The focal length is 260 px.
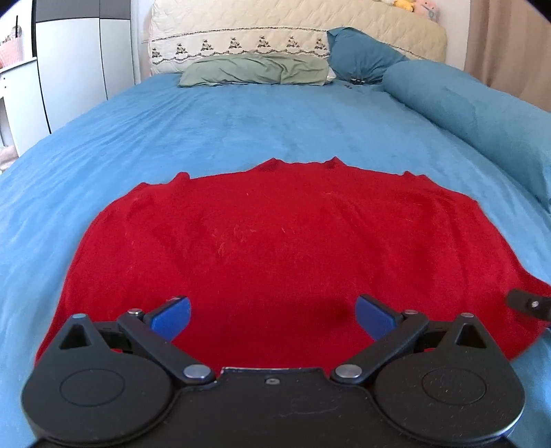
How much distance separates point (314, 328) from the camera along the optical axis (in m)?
0.147

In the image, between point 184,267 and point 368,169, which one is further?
point 368,169

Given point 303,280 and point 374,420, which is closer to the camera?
point 374,420

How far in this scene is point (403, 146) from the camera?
41.3 centimetres

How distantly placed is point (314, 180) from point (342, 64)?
110.9 centimetres

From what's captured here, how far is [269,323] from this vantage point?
0.150 meters

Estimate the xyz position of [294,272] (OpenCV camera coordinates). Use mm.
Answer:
(14, 23, 178)

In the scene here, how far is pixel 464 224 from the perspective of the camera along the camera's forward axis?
0.220 meters

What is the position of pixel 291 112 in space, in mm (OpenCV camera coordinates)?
(41, -285, 526)

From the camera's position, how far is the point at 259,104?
1.902 feet

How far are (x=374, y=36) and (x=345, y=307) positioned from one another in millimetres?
1503

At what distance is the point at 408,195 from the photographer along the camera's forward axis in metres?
0.257

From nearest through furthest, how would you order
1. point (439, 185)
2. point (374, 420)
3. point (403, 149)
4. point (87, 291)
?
1. point (374, 420)
2. point (87, 291)
3. point (439, 185)
4. point (403, 149)

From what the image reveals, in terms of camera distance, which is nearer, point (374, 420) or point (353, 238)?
point (374, 420)

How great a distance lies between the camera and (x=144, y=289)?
0.161m

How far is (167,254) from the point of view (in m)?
0.186

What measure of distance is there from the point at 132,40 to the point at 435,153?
1.680m

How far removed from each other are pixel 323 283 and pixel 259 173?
0.533 ft

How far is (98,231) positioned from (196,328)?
0.457 ft

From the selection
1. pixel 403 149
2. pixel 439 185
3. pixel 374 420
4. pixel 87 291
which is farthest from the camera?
pixel 403 149

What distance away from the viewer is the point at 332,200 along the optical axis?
24.8 cm

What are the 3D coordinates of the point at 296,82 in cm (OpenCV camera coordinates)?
(8.8, -60.8, 85.4)

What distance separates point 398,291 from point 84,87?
131.1cm
